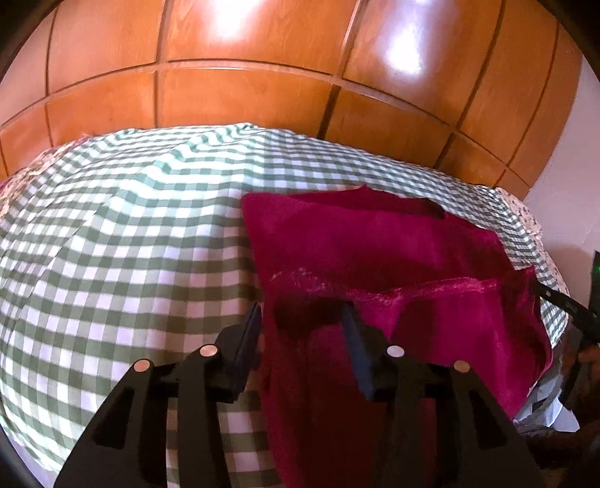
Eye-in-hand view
Which of these is closer to the viewer: the surface at column 390, row 112 or the surface at column 106, row 236? -> The surface at column 106, row 236.
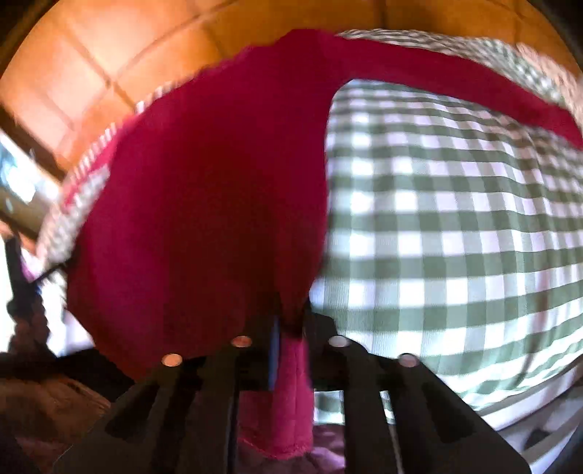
Which of these is closer to the viewer: the surface at column 371, row 150 or the surface at column 410, row 220? -> The surface at column 410, row 220.
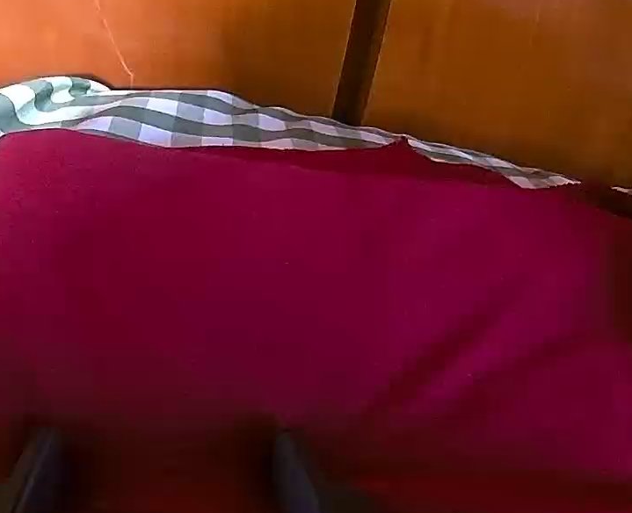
Which of these is closer to the viewer: the surface at column 255, row 466 or the surface at column 137, row 123? -> The surface at column 255, row 466.
